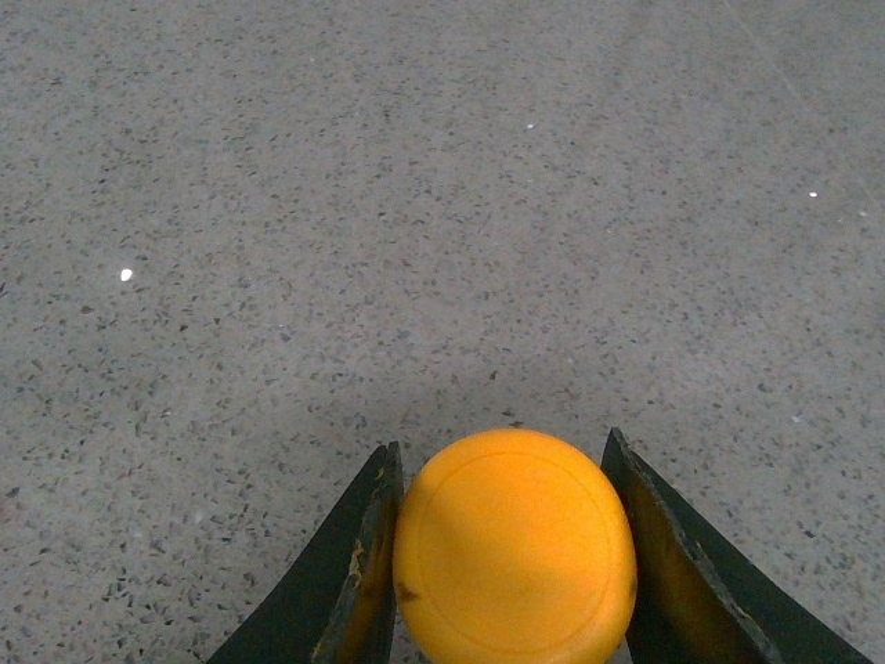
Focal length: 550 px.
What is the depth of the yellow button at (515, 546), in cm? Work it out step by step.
Physical span ≈ 3.4 cm
Opposite edges: (394, 546), (632, 546)
Span in the image = 632 − 394 = 238 px
Depth = focal length × physical span ÷ span in the image = 550 × 3.4 ÷ 238 = 7.9 cm
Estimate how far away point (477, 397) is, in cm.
17.5
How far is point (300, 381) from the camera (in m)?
0.170
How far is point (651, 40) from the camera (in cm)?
29.7
